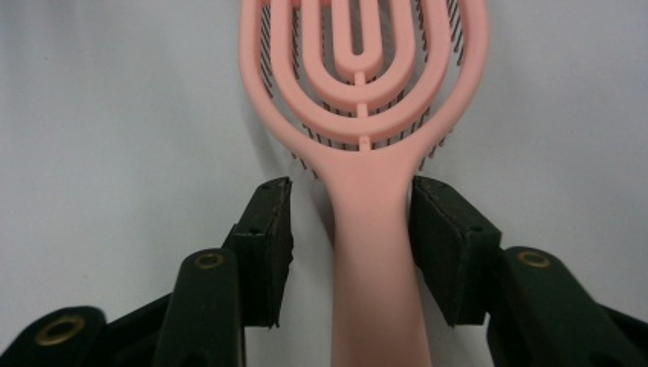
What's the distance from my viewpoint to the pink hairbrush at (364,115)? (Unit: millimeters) 95 millimeters
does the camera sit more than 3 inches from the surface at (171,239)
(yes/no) yes
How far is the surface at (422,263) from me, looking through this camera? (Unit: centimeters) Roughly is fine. 8 centimeters
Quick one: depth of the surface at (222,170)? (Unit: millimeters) 122 millimeters
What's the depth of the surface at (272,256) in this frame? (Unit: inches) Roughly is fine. 3 inches
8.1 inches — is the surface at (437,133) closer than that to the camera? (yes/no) yes
